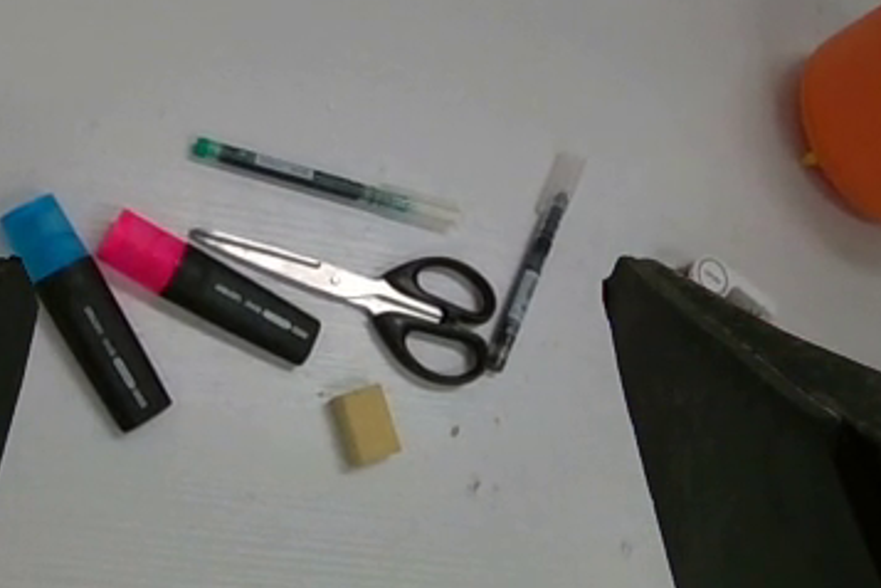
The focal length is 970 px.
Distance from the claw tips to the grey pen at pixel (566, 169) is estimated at 16.6 inches.
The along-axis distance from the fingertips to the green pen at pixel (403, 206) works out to 8.5 inches.
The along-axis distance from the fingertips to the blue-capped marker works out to 5.5 inches.
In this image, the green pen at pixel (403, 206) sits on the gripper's right.
